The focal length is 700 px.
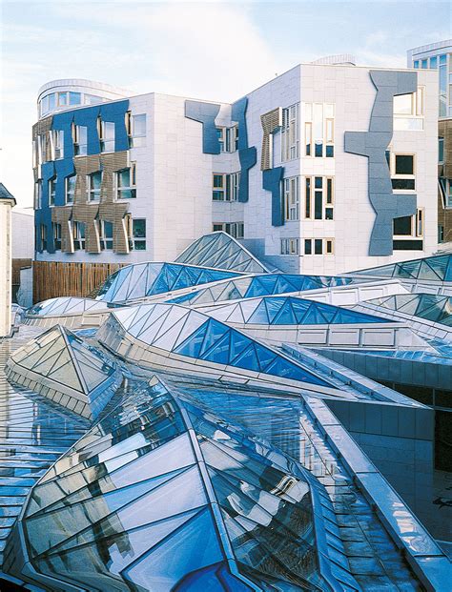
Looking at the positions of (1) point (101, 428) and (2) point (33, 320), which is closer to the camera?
(1) point (101, 428)

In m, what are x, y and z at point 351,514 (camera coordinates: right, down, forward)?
(1.25, 2.17, 6.99)

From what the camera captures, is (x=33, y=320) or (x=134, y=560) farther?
(x=33, y=320)

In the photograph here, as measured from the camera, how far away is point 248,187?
40.7 m

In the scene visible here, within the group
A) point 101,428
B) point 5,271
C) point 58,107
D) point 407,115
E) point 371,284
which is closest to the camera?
point 101,428

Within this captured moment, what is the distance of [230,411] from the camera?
11523mm

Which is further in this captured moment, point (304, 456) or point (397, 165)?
point (397, 165)

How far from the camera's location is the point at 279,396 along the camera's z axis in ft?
43.0

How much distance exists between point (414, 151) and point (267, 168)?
7.46 m

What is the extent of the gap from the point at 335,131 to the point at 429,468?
2437 cm

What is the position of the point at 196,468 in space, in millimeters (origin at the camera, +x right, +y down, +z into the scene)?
(-267, 1586, 6465)

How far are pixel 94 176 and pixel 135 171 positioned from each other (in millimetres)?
4404

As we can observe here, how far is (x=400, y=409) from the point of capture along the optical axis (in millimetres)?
11594

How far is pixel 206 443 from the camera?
23.7 feet

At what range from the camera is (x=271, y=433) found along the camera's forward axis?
10.0 meters

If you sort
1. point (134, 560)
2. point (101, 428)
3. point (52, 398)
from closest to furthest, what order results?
point (134, 560) < point (101, 428) < point (52, 398)

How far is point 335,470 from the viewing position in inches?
329

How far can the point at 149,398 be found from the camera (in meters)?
10.4

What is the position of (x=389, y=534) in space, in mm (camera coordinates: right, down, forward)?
(1505, 2194, 6477)

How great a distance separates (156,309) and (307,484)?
41.5 ft

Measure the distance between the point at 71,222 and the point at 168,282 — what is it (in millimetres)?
15431

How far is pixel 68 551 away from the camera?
5.64 m

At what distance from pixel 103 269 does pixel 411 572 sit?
126 ft
